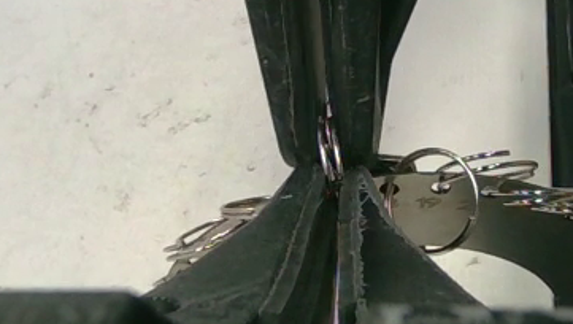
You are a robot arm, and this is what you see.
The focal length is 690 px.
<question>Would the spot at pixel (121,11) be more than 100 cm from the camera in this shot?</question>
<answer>no</answer>
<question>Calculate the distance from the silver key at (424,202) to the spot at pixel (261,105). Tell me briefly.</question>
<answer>approx 31.7 cm</answer>
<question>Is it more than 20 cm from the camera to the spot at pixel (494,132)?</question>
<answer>yes</answer>
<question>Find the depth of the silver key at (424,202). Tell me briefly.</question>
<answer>Close to 15.4 cm.</answer>
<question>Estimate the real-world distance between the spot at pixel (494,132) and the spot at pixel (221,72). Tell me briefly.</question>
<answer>Close to 20.5 cm.</answer>
